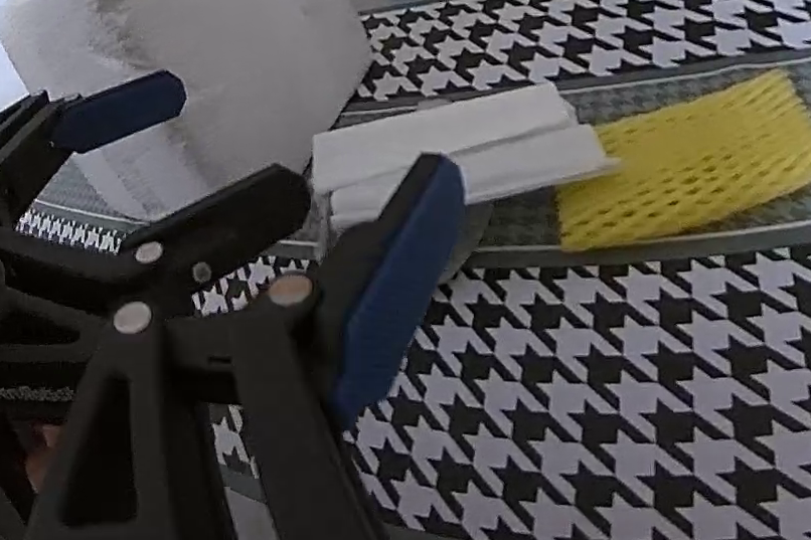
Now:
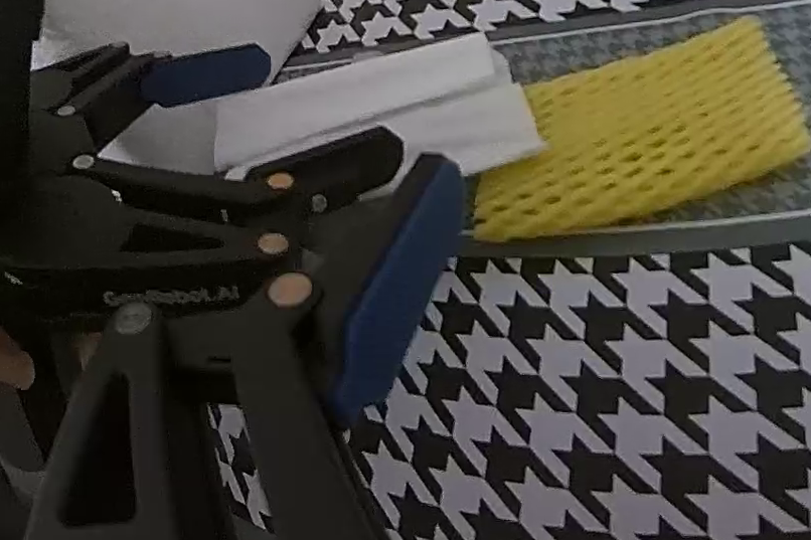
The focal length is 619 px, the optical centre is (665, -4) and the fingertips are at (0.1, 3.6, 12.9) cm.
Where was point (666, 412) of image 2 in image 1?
[734, 375]
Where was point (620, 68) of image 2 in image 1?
[671, 112]
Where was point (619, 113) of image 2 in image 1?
[675, 146]
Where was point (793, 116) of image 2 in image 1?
out of view
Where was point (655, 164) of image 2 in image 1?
[710, 184]
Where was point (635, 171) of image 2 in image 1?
[695, 190]
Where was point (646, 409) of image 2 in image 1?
[717, 374]
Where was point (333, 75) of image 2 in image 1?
[412, 118]
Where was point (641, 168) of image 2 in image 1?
[699, 188]
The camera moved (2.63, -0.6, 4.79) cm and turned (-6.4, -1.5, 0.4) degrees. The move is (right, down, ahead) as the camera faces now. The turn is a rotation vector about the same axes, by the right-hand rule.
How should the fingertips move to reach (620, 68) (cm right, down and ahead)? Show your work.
Match in image 1: (671, 112)
Lens distortion: small
With the camera's turn undone = (671, 112) rotated by (6.4, 1.5, -0.4) degrees = (688, 42)
Disparity in x = 688 - 620 = 68 px
Pixels from centre = 688 - 665 = 23 px
Depth = (focal length × move right - pixels from centre × move ahead) / disparity = (619 × 2.63 - 23 × 4.79) / 68 = (1627.97 - 110.17) / 68 = 1517.8 / 68 = 22.3 cm
Right of the camera = (x - centre x) × depth / focal length = (620 - 665) × 22.3 / 619 = -1.6 cm
Down from the camera = (y - centre y) × depth / focal length = (68 - (-4)) × 22.3 / 619 = 2.6 cm
From the fingertips = (right, down, depth) - fingertips = (-1.6, 2.6, 22.3) - (0.1, 3.6, 12.9) = (-1.7, -1.0, 9.4) cm
If I closed now, would that point be between the fingertips? no
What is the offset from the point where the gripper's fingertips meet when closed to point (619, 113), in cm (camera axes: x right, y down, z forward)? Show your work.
Match in image 1: (675, 146)
Lens distortion: small
With the camera's turn undone = (675, 146) rotated by (6.4, 1.5, -0.4) degrees = (692, 74)
Disparity in x = 692 - 619 = 73 px
Pixels from centre = 692 - 665 = 27 px
Depth = (focal length × move right - pixels from centre × move ahead) / disparity = (619 × 2.63 - 27 × 4.79) / 73 = (1627.97 - 129.33) / 73 = 1498.64 / 73 = 20.5 cm
Right of the camera = (x - centre x) × depth / focal length = (619 - 665) × 20.5 / 619 = -1.5 cm
Down from the camera = (y - centre y) × depth / focal length = (113 - (-4)) × 20.5 / 619 = 3.9 cm
From the fingertips = (right, down, depth) - fingertips = (-1.5, 3.9, 20.5) - (0.1, 3.6, 12.9) = (-1.6, 0.3, 7.6) cm
If I closed now, would that point be between the fingertips? no
